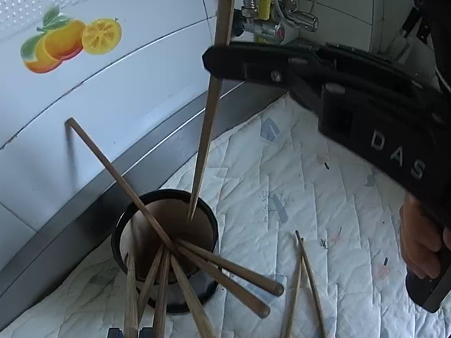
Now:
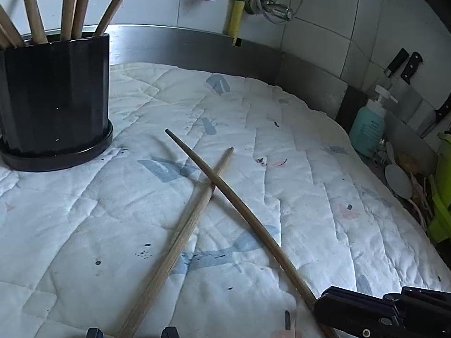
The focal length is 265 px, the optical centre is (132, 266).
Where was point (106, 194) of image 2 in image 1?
[237, 326]
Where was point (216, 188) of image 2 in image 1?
[298, 295]
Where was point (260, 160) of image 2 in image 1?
[323, 241]
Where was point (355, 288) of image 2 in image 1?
out of view
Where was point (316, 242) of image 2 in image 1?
[357, 316]
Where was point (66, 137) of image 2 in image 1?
[200, 293]
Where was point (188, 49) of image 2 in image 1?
[237, 106]
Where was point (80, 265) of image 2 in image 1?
out of view
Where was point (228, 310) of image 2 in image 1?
out of view
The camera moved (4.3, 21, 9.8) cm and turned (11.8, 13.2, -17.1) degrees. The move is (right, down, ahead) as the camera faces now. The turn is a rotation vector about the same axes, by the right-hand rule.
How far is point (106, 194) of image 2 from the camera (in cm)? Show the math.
Match in image 1: (237, 326)
Lens distortion: too large to triangulate
Estimated depth ~ 19.0 cm
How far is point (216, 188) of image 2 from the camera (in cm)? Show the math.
Match in image 1: (298, 295)
Lens distortion: too large to triangulate
Estimated depth ~ 20.2 cm
